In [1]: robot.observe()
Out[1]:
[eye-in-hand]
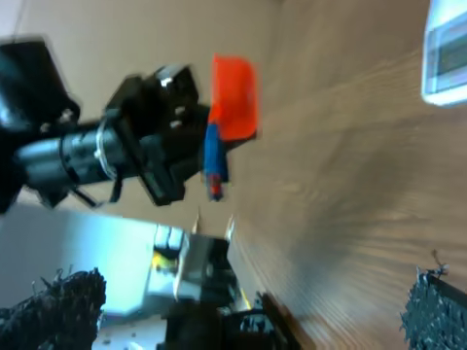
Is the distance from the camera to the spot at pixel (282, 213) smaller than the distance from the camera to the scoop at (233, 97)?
No
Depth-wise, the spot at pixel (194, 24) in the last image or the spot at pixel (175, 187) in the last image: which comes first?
The spot at pixel (175, 187) in the last image
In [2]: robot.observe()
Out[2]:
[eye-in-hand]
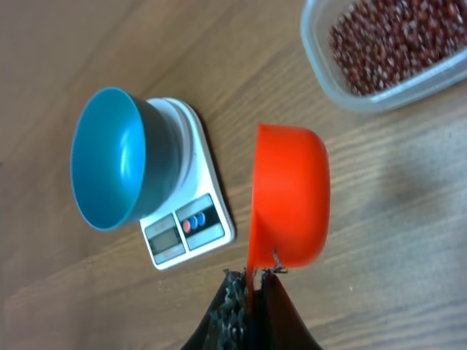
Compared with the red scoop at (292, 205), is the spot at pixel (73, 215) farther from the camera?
Yes
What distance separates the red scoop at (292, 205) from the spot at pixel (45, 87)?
30.0 in
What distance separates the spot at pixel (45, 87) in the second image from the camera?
27.9 in
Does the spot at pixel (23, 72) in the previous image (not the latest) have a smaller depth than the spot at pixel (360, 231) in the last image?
Yes
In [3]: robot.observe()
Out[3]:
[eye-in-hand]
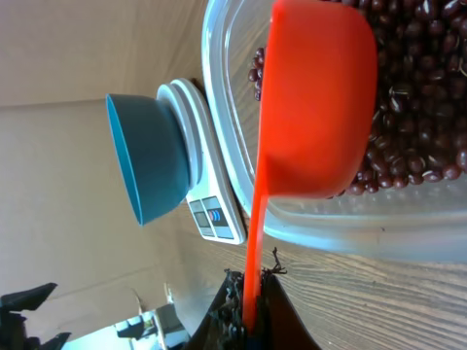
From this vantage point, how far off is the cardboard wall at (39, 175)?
41.1 in
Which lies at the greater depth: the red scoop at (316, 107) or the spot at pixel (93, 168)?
The spot at pixel (93, 168)
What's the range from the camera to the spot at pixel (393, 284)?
7.1 in
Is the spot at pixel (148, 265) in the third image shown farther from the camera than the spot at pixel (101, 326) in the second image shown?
Yes
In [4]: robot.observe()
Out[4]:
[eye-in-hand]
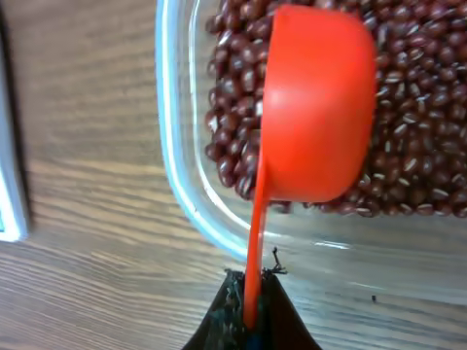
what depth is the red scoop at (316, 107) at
3.2 in
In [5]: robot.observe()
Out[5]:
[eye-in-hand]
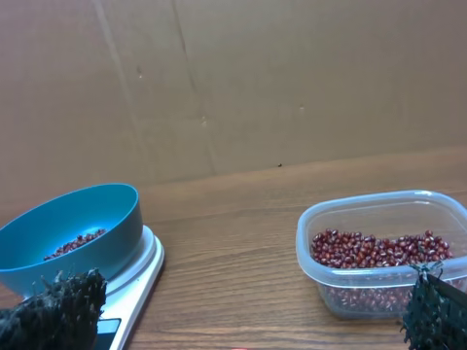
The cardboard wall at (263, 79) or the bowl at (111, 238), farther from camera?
The cardboard wall
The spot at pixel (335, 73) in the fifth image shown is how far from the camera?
21.6 in
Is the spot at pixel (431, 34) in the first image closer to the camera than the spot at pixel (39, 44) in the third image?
Yes
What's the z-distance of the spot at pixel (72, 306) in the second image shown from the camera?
25.3 in
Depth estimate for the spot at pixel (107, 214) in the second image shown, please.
16.1 in
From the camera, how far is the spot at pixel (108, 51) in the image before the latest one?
8.1 in
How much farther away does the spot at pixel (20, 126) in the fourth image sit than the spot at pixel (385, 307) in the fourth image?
3.7 in
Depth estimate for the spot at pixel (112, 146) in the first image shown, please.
9.7 in
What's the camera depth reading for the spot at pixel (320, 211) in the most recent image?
13.0 in
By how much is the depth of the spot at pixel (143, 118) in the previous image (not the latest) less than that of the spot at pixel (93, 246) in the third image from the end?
35.1 in
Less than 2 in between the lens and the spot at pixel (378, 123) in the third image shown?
No
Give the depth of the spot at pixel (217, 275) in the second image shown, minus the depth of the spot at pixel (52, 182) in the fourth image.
5.9 in
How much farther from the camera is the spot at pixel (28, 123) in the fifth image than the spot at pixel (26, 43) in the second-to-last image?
18.2 in
